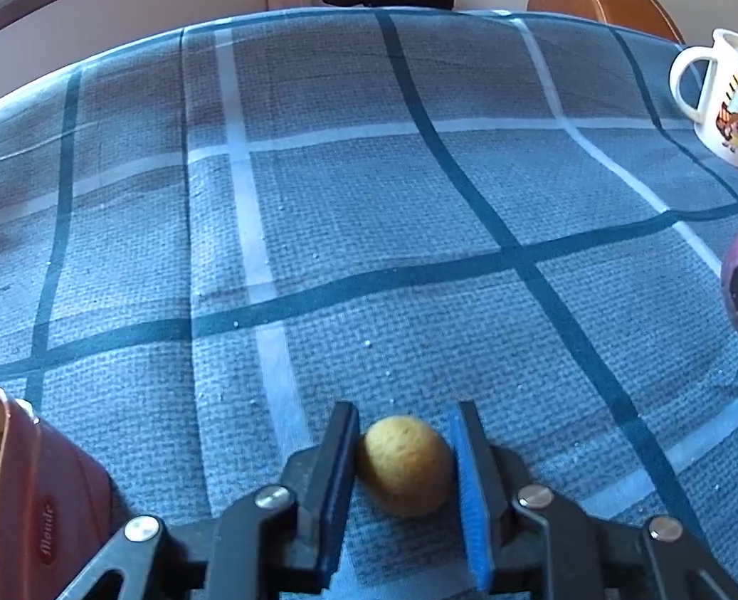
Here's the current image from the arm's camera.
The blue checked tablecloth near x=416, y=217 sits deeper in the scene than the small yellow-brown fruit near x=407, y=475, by 9.1 cm.
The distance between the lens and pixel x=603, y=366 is 13.9 cm.
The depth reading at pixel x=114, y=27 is 99.6 cm.
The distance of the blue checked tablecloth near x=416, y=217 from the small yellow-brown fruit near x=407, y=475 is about 12.0 cm.
